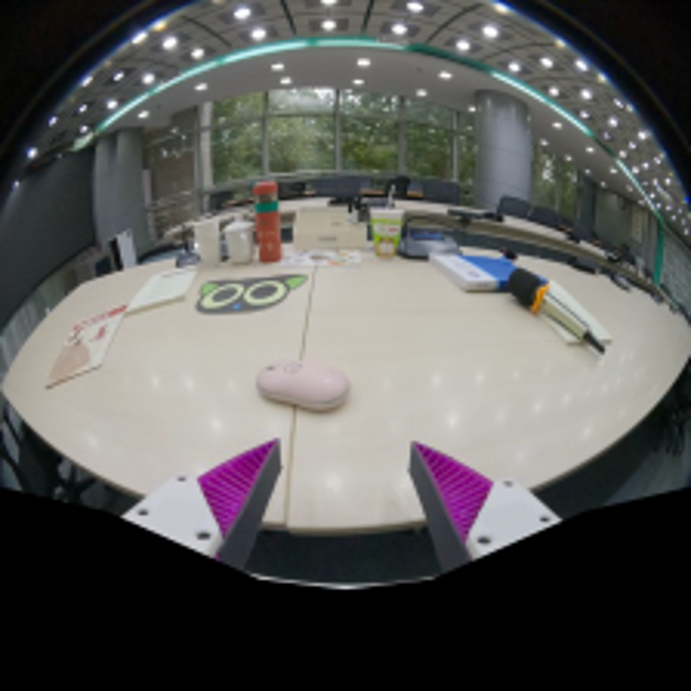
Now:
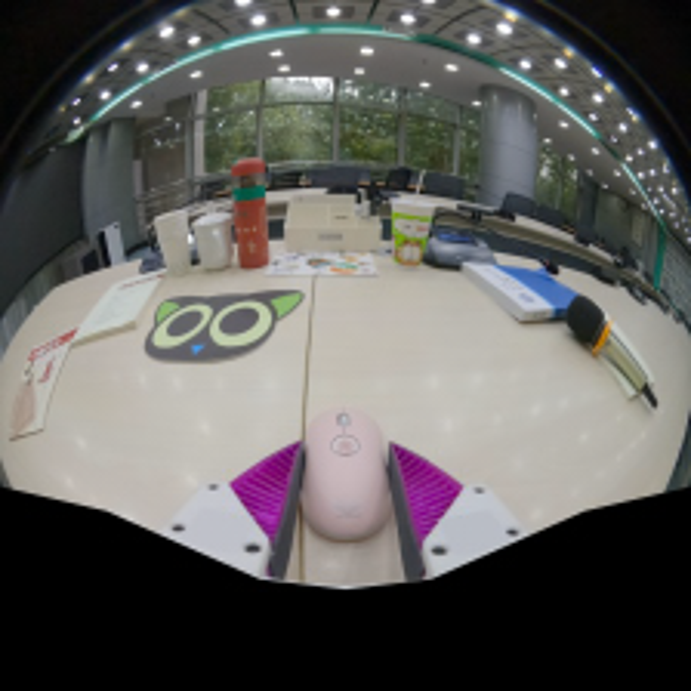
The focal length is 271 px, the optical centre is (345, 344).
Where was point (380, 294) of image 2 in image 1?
[361, 276]
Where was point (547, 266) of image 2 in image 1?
[505, 253]
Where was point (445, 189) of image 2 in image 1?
[444, 195]
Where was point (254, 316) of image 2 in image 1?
[274, 288]
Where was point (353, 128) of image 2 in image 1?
[356, 136]
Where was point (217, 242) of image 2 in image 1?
[244, 243]
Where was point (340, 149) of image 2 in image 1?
[344, 158]
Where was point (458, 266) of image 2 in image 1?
[426, 257]
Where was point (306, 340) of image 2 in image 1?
[308, 300]
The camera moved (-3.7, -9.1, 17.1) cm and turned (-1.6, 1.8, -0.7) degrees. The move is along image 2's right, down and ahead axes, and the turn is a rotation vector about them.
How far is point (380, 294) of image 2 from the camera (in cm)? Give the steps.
In image 1: (361, 276)
Lens distortion: small
Corrected for the turn = (361, 276) rotated by (1.6, -1.8, 0.7) degrees = (353, 268)
Disparity in x = 353 - 380 = -27 px
Pixels from centre = 353 - 345 = 8 px
Depth = (focal length · move right - pixels from centre · move ahead) / disparity = (271 · (-3.7) - 8 · 17.1) / (-27) = (-1002.7 - 136.8) / (-27) = -1139.5 / (-27) = 42.2 cm
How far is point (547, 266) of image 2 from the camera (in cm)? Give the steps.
In image 1: (505, 253)
Lens distortion: too large to triangulate
Depth ≈ 50.6 cm
